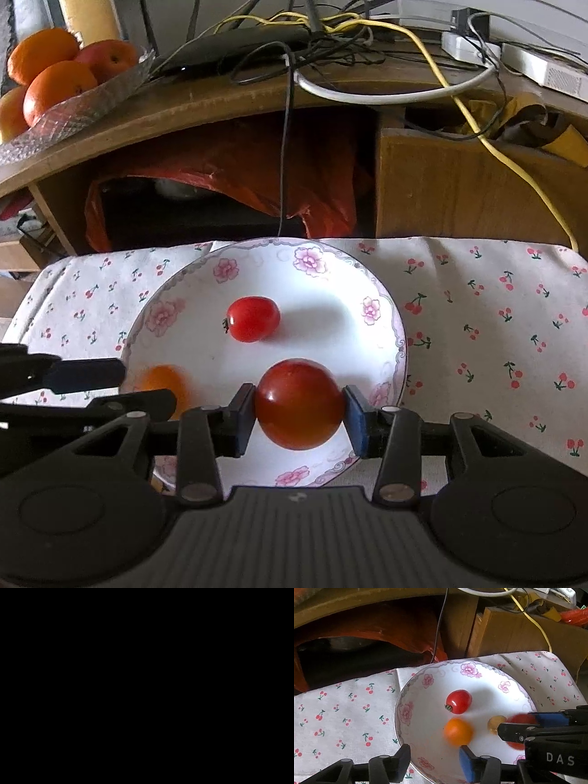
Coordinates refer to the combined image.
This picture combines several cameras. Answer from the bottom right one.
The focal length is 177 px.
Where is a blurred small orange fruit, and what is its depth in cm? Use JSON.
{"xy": [457, 732], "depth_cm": 19.3}
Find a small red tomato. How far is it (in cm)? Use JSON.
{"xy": [459, 701], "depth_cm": 20.9}
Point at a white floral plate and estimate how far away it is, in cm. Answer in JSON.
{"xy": [427, 690], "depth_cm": 23.2}
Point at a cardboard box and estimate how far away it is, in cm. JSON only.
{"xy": [518, 632], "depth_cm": 27.8}
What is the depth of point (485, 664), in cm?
24.3
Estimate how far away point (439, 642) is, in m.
0.398
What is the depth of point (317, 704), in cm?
22.4
